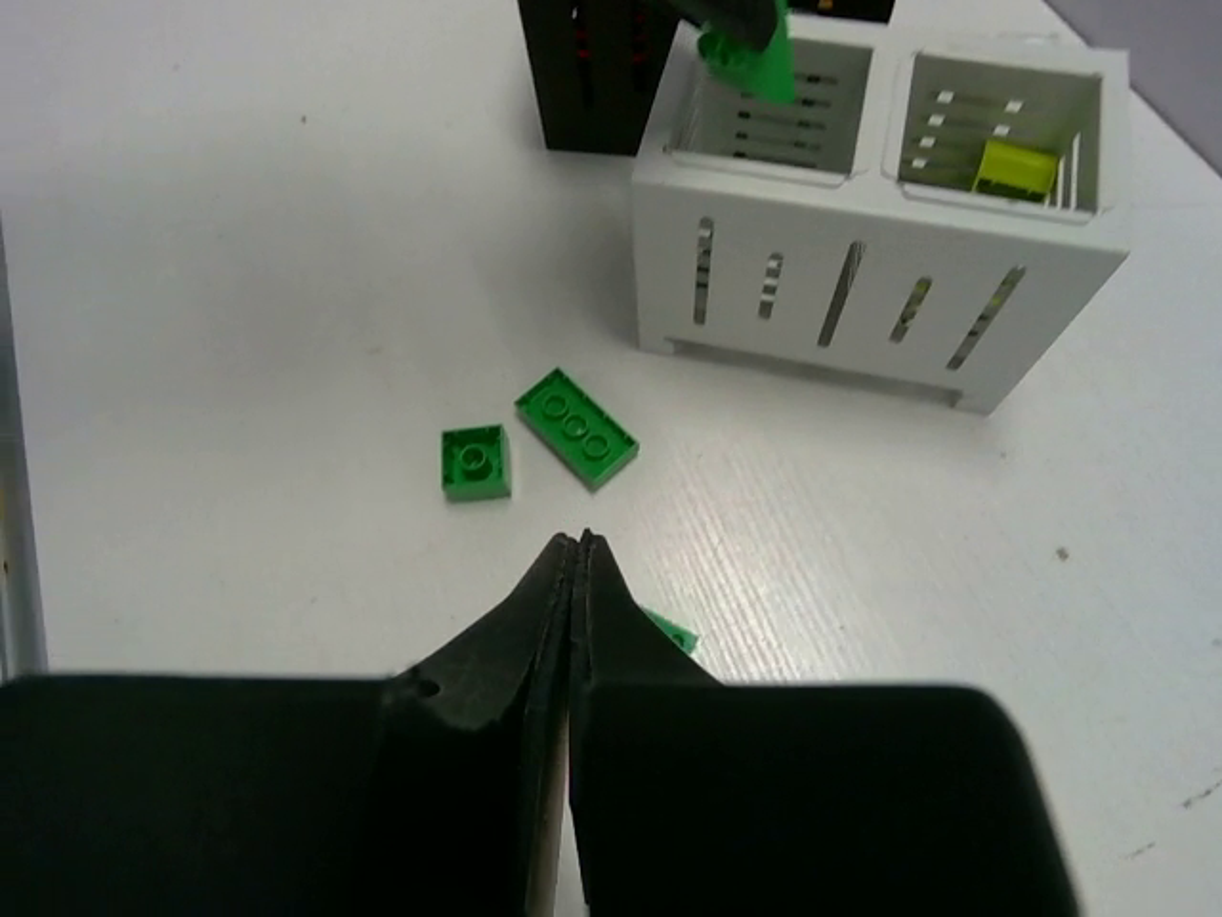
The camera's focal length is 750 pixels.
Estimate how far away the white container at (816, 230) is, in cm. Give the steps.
Real size ~ 18.5 cm
Opposite edges: (633, 187), (1127, 238)
Size in pixels = sqrt((1127 - 633)**2 + (238 - 187)**2) = 497 px
Distance from the camera = focal length * real size / size in pixels = 750 * 18.5 / 497 = 27.9 cm
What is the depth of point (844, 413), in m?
0.394
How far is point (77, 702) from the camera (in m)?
0.033
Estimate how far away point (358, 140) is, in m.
0.494
